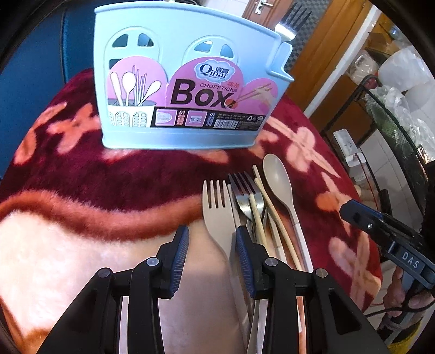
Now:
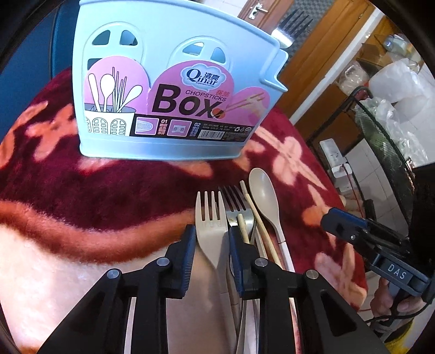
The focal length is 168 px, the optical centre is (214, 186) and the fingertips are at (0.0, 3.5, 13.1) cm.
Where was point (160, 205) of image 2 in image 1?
[180, 188]
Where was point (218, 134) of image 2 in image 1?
[232, 123]
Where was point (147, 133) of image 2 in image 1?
[167, 124]
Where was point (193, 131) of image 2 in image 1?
[209, 121]
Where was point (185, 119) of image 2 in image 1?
[201, 110]
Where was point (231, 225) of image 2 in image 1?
[242, 211]
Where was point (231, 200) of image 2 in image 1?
[241, 185]
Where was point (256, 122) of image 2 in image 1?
[267, 111]
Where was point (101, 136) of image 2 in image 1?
[123, 129]
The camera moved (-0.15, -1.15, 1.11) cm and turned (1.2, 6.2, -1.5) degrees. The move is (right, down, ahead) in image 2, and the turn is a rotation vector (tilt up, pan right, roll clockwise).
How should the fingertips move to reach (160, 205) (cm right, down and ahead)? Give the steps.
Match in image 1: (180, 188)
Lens distortion: small
Without the rotation = (180, 188) rotated by (-1.2, -6.2, 1.5) degrees = (160, 190)
Parallax in y = 190 - 205 = -15 px
Pixels from centre = 190 - 186 = 4 px
Depth = (focal length · move down - pixels from centre · move ahead) / parallax = (168 · (-1.15) - 4 · 1.11) / (-15) = (-193.2 - 4.44) / (-15) = -197.64 / (-15) = 13.2 cm
Right of the camera ≈ -4.4 cm
Down from the camera ≈ 1.6 cm
From the fingertips = (right, down, depth) - fingertips = (-4.4, 1.6, 13.2) - (0.0, 3.5, 13.1) = (-4.4, -1.9, 0.1) cm
Between the fingers? maybe
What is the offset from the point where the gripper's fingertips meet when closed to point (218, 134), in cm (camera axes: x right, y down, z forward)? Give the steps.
Match in image 1: (232, 123)
Lens distortion: small
Without the rotation = (232, 123) rotated by (-1.2, -6.2, 1.5) degrees = (215, 128)
Parallax in y = 128 - 134 = -6 px, too small to triangulate
Depth ≈ 15.9 cm
Right of the camera ≈ 0.4 cm
Down from the camera ≈ -5.1 cm
From the fingertips = (right, down, depth) - fingertips = (0.4, -5.1, 15.9) - (0.0, 3.5, 13.1) = (0.4, -8.6, 2.8) cm
Between the fingers? no
